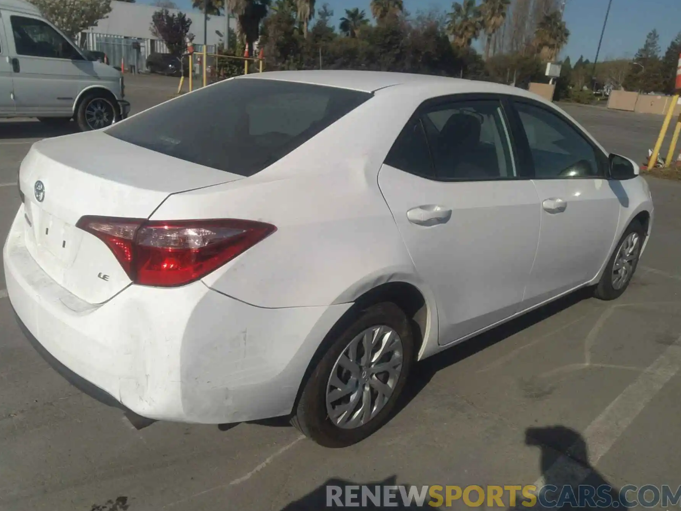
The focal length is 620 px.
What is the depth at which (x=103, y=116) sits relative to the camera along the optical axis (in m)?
11.4

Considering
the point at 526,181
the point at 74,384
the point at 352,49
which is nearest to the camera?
the point at 74,384

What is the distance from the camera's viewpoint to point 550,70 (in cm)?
2665

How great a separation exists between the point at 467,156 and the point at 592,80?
66.2m

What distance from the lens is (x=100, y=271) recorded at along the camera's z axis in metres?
2.35

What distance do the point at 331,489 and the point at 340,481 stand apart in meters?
0.06

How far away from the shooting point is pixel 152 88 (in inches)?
997

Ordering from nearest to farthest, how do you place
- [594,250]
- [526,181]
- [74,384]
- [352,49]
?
[74,384], [526,181], [594,250], [352,49]

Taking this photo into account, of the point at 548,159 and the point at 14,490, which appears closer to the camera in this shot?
the point at 14,490

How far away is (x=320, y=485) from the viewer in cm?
269

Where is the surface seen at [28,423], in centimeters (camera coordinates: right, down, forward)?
(-149, 80, 294)

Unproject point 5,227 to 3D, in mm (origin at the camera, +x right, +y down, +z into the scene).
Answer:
(-3105, -259, 5714)

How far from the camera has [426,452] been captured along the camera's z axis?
2.95 metres

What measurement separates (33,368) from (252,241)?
6.28ft

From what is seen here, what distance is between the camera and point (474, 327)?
11.2 ft

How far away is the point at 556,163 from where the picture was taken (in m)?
4.07

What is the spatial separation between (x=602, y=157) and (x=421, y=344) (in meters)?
2.25

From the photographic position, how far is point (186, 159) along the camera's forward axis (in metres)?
2.64

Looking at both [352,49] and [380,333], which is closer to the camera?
[380,333]

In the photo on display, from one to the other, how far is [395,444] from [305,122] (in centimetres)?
160

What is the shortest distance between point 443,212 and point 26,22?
32.1 feet

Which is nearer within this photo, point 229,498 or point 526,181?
point 229,498

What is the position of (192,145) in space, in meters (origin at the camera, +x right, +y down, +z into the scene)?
(-0.67, -0.50, 2.80)
